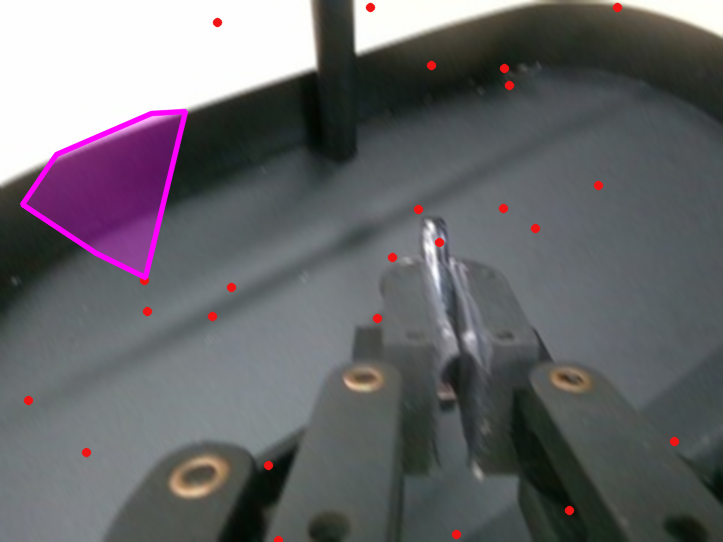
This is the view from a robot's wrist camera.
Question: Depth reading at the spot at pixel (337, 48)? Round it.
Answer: I'd estimate 0.14 m.

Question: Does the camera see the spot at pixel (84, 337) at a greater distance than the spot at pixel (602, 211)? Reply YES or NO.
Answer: NO

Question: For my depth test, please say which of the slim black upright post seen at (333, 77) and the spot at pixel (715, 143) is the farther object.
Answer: The spot at pixel (715, 143).

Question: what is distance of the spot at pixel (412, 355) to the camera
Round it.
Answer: 0.08 m or so.

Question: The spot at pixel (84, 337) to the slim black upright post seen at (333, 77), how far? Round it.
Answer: roughly 0.10 m

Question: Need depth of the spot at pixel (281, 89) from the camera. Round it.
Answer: Roughly 0.16 m.

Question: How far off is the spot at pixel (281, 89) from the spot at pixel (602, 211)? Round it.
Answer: That's roughly 0.12 m.

